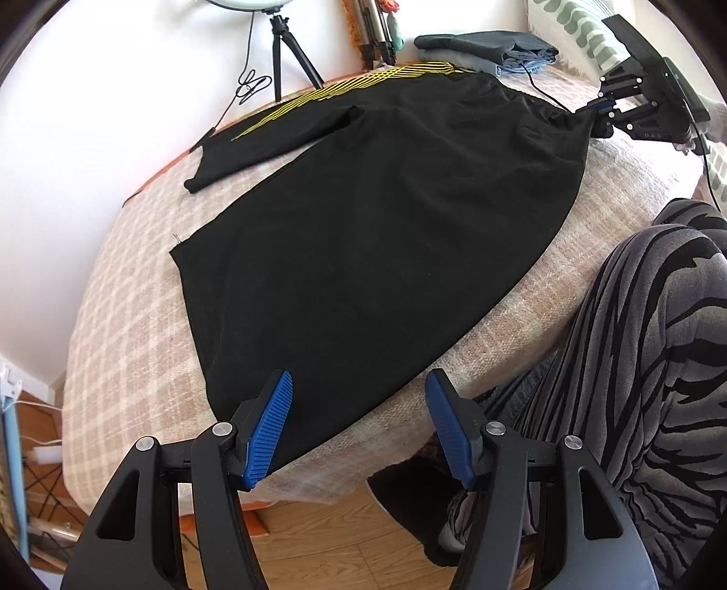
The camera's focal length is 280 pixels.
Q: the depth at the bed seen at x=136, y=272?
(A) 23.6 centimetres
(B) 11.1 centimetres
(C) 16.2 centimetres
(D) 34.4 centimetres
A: A
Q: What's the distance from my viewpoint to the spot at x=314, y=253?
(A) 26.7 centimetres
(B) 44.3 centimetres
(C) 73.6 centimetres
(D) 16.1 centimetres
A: D
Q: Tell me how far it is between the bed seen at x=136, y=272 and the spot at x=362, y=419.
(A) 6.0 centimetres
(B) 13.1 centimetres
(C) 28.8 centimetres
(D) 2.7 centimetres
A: C
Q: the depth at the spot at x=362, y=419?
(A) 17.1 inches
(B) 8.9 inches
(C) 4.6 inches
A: C
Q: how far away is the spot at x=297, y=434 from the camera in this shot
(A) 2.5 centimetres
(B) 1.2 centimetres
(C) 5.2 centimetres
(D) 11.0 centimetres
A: D
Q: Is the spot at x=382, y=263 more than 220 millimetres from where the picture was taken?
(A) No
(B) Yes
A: A
